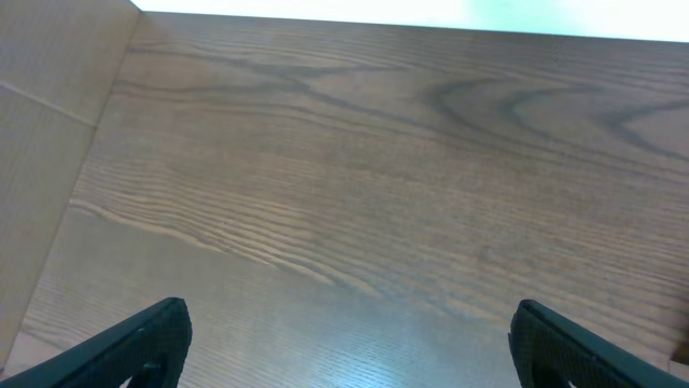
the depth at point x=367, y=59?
18.7 inches

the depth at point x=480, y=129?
16.5 inches

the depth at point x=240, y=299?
17.5 inches

